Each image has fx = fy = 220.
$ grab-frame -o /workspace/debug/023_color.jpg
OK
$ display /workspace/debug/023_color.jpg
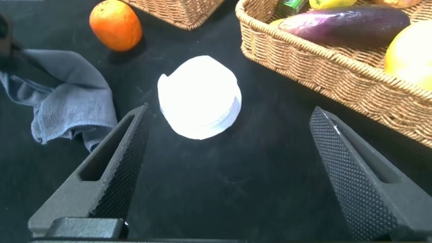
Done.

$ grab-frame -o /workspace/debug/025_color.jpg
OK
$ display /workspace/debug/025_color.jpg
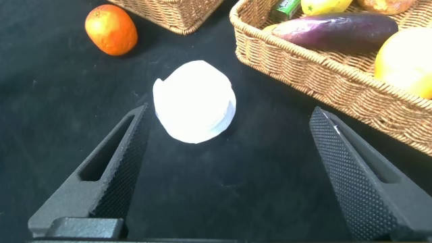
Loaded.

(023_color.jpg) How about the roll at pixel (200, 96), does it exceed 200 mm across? no
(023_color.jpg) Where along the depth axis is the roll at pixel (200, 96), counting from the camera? From the look of it, the roll at pixel (200, 96) is 266 mm from the camera.
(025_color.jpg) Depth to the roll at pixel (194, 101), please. The distance from the camera to the roll at pixel (194, 101) is 269 mm.
